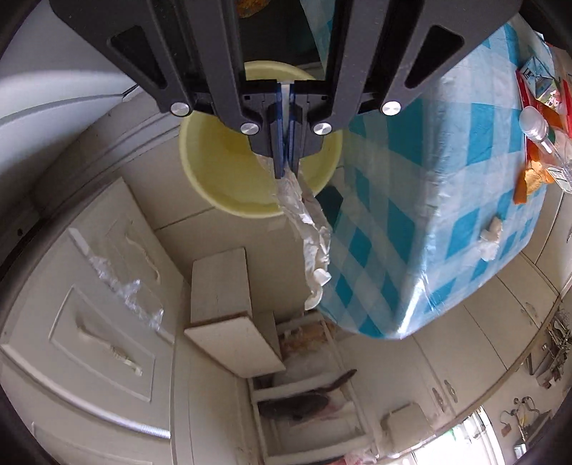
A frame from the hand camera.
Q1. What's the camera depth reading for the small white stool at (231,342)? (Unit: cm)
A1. 47.8cm, roughly.

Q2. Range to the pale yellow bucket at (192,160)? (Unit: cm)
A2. About 26.4cm from the camera.

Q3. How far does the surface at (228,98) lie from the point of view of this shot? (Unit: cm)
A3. It's about 6.0cm away.

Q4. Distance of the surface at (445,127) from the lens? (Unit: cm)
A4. Looks like 11.2cm.

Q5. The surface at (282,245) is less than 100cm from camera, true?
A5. yes

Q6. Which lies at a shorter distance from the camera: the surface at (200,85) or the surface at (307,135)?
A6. Should be the surface at (200,85).

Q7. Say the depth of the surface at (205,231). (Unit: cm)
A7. 59.4cm from the camera.

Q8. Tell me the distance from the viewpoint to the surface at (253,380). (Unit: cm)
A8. I'd estimate 67.6cm.

